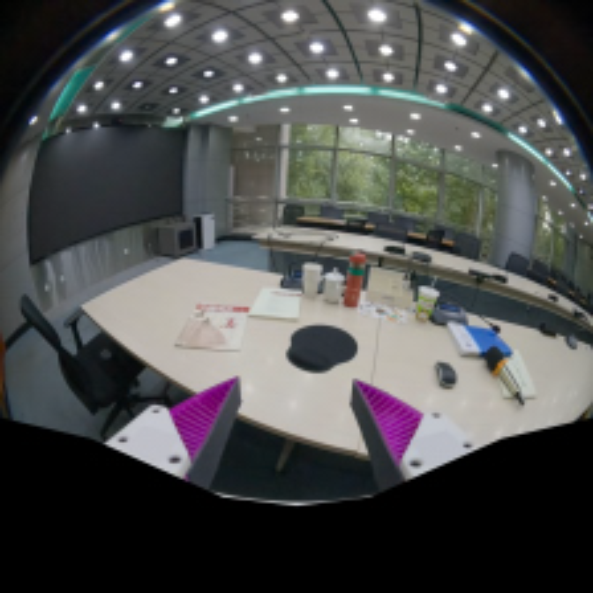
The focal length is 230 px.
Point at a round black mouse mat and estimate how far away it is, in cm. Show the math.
Location: (321, 348)
Endpoints: (287, 349), (356, 349)
Apparent size = 356 - 287 = 69 px
Actual size ~ 21.1 cm
Depth = focal length * actual size / apparent size = 230 * 21.1 / 69 = 70.3 cm
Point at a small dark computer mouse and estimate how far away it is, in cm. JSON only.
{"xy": [446, 374], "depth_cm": 52.8}
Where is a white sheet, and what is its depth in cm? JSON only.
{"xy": [276, 305], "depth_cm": 91.1}
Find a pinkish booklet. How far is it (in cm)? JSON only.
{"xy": [213, 329], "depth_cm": 74.0}
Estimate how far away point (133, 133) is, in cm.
260.6
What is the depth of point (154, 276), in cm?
116.8
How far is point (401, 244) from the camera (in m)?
2.315
